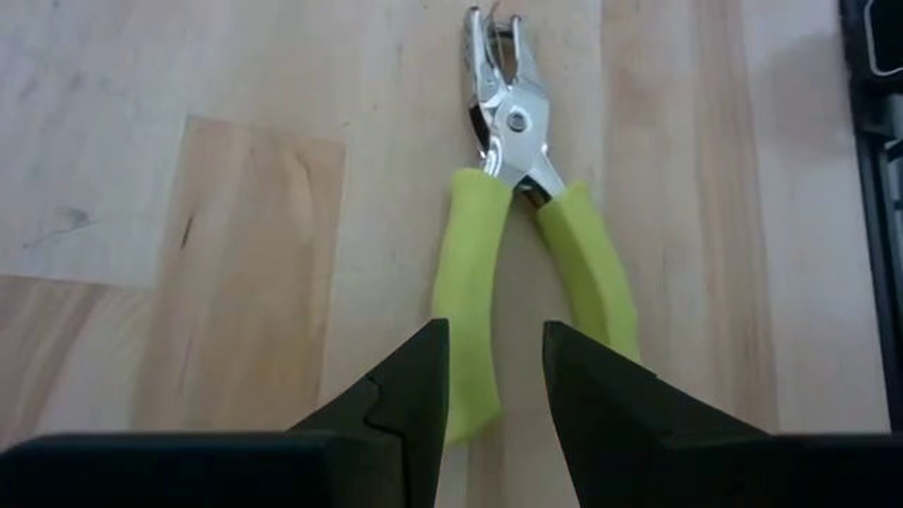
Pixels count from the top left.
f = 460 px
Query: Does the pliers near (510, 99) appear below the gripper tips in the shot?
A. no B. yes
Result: A
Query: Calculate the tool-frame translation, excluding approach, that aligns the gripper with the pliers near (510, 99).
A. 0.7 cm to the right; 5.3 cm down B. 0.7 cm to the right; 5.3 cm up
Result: B
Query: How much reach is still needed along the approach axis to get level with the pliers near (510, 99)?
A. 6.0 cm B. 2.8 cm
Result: A
